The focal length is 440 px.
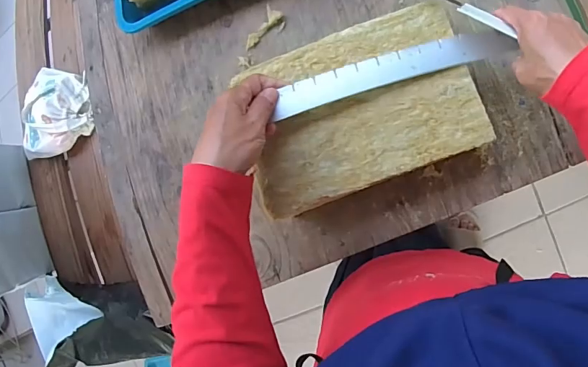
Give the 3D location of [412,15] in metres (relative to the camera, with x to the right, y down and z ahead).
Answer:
(0.105, -0.162, 0.391)

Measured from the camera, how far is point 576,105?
0.28 metres

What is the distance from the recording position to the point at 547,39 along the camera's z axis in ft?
0.97

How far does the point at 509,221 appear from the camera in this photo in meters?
1.11

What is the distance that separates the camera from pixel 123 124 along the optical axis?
56.2cm

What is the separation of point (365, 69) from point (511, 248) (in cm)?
93.8

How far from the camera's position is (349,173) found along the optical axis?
41.0cm

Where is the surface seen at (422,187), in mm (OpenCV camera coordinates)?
(137, 4, 459)

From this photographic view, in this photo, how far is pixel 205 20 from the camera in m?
0.53

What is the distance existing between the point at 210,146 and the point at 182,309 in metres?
0.13

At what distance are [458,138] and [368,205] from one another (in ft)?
0.44

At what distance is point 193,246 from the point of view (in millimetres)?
328

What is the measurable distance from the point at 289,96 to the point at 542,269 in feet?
3.34

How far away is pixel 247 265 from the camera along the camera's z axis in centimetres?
36.3

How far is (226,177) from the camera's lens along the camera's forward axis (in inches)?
13.35

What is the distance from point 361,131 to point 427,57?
92 mm

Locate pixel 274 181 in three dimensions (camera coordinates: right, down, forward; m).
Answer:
(-0.019, -0.002, 0.425)

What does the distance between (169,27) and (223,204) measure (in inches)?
12.86
